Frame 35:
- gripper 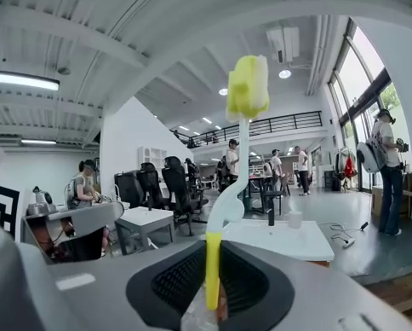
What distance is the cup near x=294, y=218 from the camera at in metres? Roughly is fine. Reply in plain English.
About 0.6 metres.

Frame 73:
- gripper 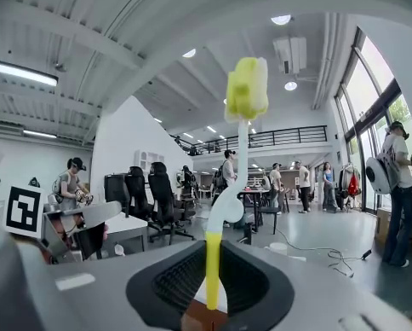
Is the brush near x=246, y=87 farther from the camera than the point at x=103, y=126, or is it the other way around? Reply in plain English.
The point at x=103, y=126, by depth.

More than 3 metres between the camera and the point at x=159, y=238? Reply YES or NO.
NO

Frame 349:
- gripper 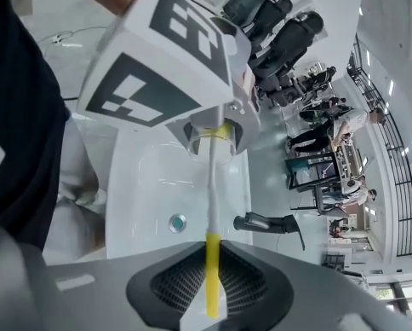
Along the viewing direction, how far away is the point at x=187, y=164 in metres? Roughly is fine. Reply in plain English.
It's about 0.3 metres away.

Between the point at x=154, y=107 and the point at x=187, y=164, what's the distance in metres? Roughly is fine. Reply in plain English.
Estimated: 0.3 metres.

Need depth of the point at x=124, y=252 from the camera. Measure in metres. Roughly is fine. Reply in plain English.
About 0.2 metres from the camera.

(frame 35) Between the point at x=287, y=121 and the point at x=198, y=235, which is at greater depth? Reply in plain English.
The point at x=287, y=121 is deeper.

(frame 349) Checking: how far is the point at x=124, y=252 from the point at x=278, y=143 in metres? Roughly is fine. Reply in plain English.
I get 2.2 metres.

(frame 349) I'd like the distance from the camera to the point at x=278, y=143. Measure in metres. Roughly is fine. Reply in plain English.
Somewhere near 1.8 metres.

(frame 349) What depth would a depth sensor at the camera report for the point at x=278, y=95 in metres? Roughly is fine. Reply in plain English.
About 1.0 metres.

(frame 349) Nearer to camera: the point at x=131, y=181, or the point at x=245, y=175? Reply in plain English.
The point at x=131, y=181 is nearer.

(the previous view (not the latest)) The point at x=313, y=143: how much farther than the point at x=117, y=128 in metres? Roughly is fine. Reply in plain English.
by 1.5 metres

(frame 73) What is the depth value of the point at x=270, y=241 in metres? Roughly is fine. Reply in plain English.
1.6 metres, roughly.

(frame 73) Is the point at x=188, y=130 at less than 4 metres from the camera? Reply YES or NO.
NO

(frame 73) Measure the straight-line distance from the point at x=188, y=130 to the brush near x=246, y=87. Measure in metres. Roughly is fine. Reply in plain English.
Roughly 8.9 metres in a straight line.

